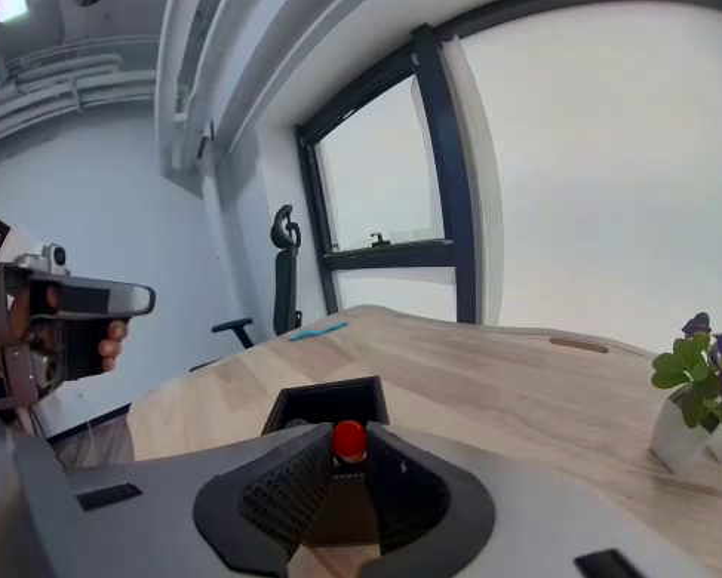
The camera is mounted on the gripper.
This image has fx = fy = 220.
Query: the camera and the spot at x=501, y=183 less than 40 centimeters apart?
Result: no
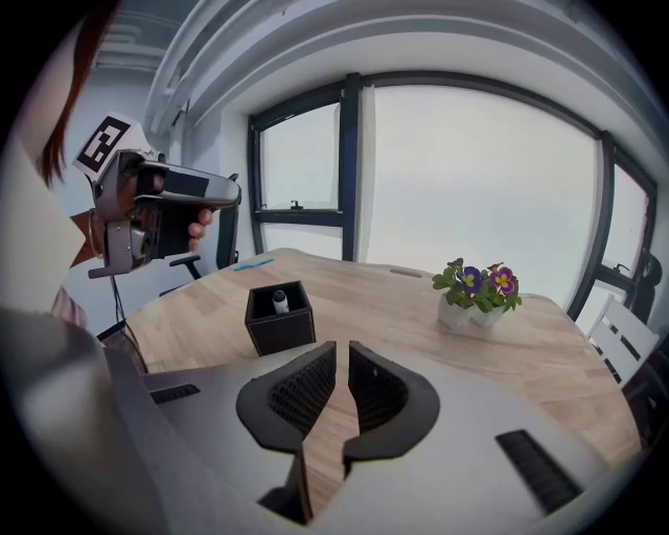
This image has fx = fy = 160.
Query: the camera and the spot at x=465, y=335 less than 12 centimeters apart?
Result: no
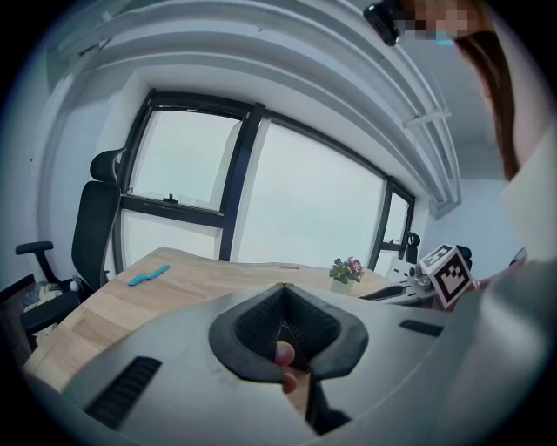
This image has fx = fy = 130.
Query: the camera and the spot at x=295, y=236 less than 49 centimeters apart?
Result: no
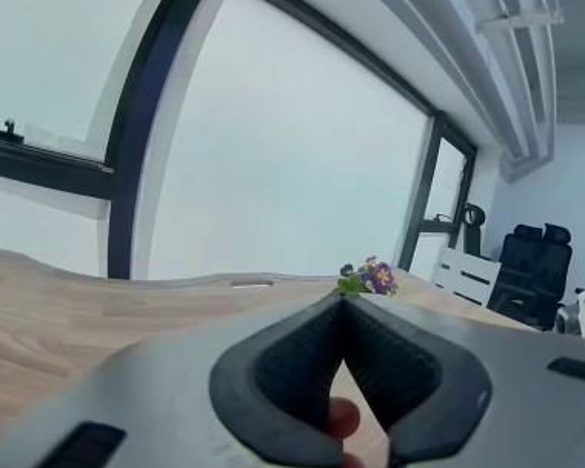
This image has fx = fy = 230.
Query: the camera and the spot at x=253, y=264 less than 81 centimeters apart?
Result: no
